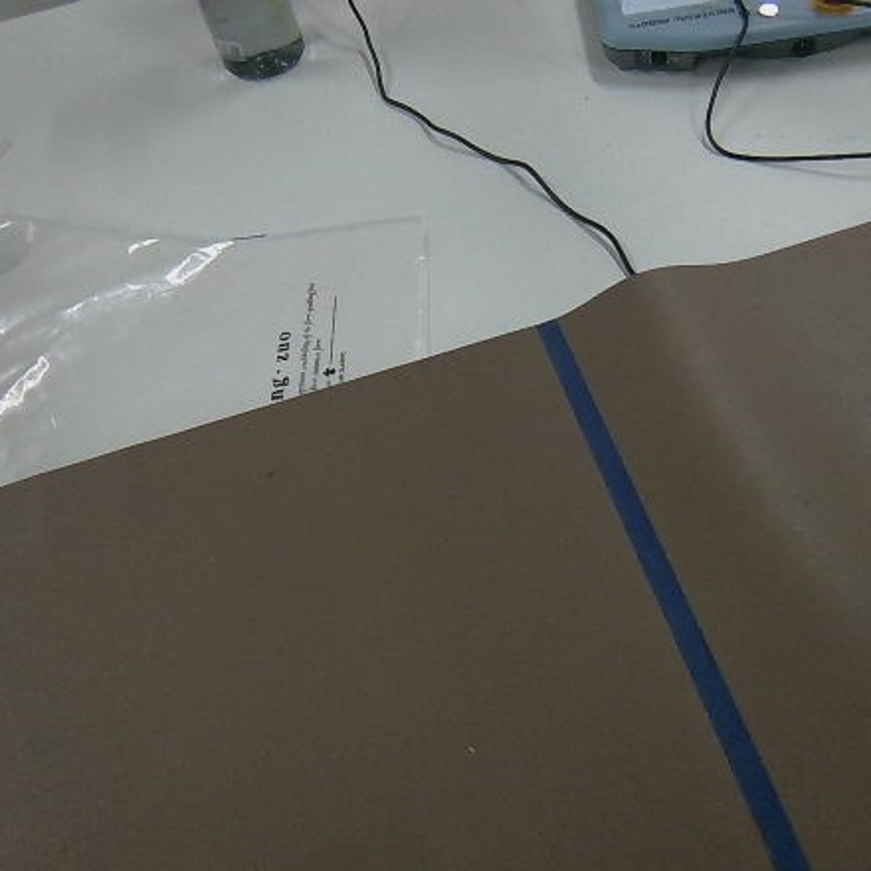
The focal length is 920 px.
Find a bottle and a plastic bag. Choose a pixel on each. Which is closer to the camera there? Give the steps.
Bottle: pixel (256, 34), depth ~ 72.8 cm
Plastic bag: pixel (80, 345), depth ~ 56.6 cm
Compare the depths: 56.6 < 72.8
Closer: plastic bag
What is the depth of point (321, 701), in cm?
32.5
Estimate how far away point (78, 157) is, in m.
0.717
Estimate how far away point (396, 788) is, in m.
0.304
